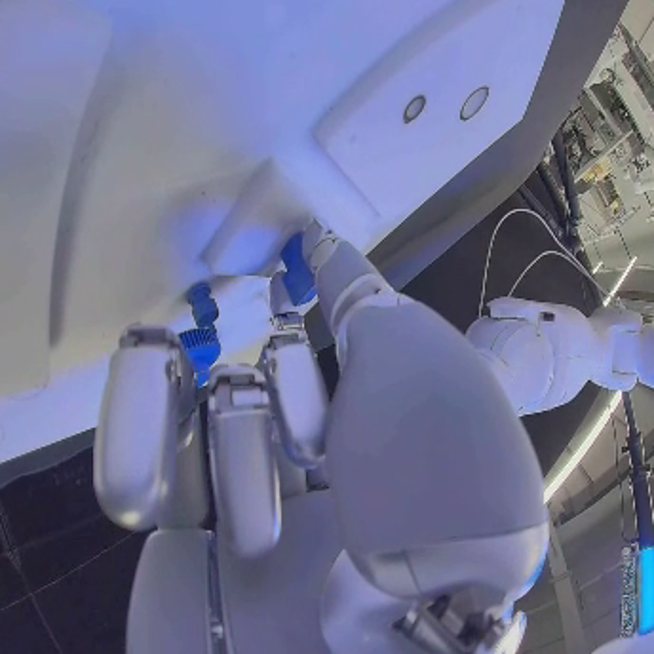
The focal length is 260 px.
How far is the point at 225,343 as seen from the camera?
8.37 inches

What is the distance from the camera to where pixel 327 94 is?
0.08 m

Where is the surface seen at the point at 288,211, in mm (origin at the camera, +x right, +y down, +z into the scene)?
(-18, -42, 113)

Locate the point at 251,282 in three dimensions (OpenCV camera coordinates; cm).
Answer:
(-4.8, -2.3, 15.9)

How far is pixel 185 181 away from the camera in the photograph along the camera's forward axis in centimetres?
7.3

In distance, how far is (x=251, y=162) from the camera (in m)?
0.08

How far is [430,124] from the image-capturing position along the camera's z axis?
110 mm

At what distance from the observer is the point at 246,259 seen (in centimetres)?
12.2

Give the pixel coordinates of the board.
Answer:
(130,92)

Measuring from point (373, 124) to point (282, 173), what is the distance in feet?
0.14

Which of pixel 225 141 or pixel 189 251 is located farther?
pixel 189 251

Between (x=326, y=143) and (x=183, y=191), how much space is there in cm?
5.4

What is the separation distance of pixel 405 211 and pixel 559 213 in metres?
0.63

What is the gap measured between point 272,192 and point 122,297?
0.07m

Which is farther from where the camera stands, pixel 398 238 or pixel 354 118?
pixel 398 238

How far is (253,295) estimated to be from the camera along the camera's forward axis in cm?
17.7

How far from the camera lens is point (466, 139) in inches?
5.67

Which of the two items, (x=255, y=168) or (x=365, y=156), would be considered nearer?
(x=255, y=168)
